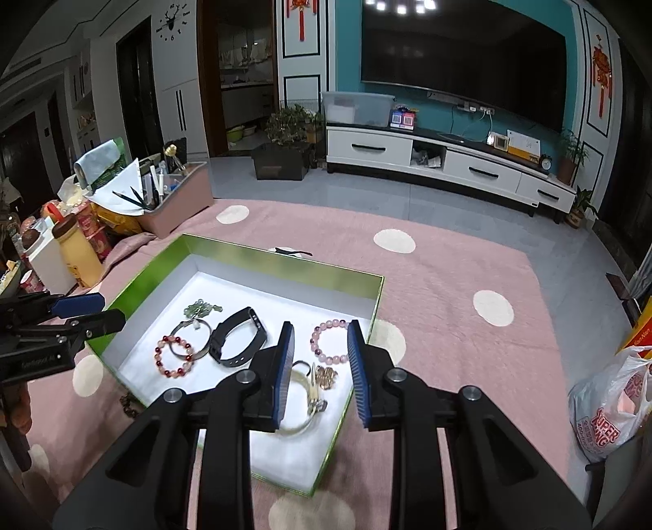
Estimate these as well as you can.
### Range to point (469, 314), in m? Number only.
0.291

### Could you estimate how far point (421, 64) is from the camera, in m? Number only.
1.257

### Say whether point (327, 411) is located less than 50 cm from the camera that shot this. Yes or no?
Yes

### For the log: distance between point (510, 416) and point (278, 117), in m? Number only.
2.087

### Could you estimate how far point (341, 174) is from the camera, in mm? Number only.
1814

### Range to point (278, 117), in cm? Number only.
170.2

